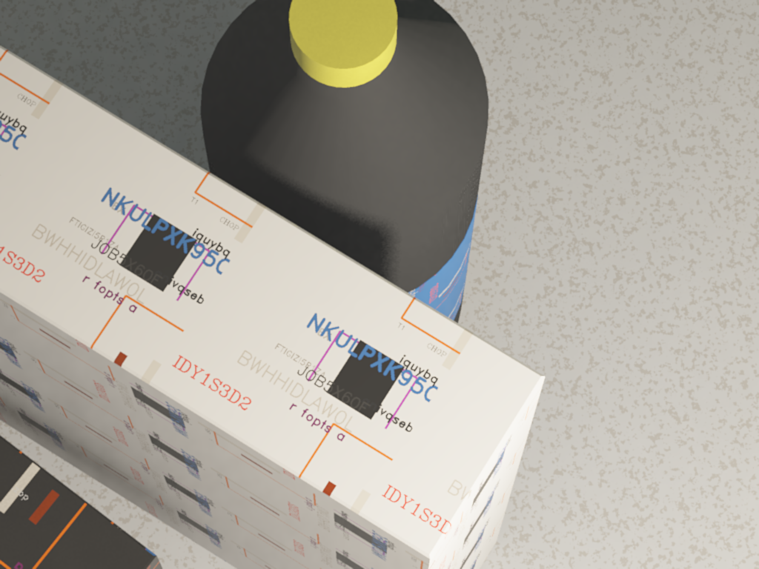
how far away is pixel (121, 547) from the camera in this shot 0.974 m
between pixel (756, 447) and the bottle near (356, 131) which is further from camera Pixel (756, 447)
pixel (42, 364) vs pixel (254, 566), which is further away Pixel (254, 566)
